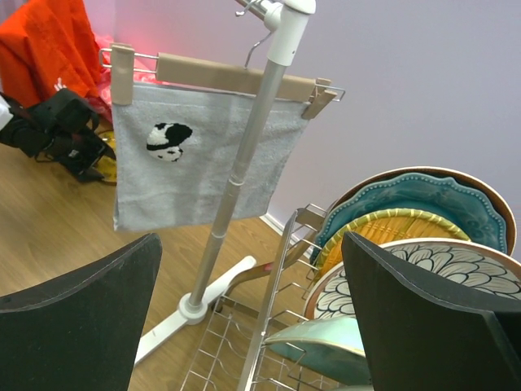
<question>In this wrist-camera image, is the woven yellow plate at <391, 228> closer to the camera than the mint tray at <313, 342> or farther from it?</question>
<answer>farther</answer>
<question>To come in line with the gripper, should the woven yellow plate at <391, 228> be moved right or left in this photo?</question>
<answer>left</answer>
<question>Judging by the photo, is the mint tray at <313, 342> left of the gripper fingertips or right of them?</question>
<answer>right</answer>
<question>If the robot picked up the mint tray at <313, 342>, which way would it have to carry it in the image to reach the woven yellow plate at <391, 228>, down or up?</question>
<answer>up</answer>
